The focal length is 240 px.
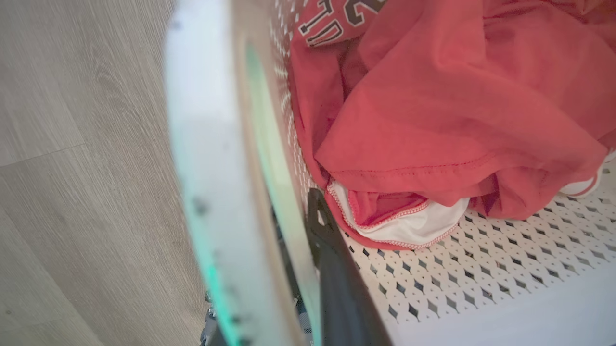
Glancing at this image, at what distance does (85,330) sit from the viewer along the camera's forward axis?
17.90 inches

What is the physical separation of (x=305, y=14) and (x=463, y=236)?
199mm

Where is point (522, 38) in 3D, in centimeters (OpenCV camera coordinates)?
(12.2, -7.2, 12.6)

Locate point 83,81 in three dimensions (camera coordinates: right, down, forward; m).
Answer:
(-0.324, -0.122, 0.325)

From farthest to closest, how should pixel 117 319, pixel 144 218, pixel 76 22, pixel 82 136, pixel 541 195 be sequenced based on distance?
pixel 117 319, pixel 144 218, pixel 82 136, pixel 76 22, pixel 541 195

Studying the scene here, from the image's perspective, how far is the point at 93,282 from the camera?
1.397 feet

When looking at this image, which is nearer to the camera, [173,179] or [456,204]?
[456,204]

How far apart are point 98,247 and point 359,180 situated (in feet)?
1.636

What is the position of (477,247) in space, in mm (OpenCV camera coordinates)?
(132, 64, 177)

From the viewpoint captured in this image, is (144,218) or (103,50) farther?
(144,218)

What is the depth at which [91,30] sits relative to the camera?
0.308 m

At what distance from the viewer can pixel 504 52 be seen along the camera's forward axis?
127 mm

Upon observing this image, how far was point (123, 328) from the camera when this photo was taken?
0.469m

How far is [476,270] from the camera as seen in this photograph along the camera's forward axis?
0.536 feet

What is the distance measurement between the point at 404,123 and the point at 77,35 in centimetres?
44.1

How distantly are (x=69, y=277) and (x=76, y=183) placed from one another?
20.0cm

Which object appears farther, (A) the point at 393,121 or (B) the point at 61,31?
(B) the point at 61,31

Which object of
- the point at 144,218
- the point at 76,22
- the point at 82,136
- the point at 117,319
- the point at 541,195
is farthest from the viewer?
the point at 117,319

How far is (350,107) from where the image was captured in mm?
130

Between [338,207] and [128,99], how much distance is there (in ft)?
1.178

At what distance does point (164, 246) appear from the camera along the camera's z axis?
42.5 centimetres

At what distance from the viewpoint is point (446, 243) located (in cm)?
18.3

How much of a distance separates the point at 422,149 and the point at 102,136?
44.0 centimetres
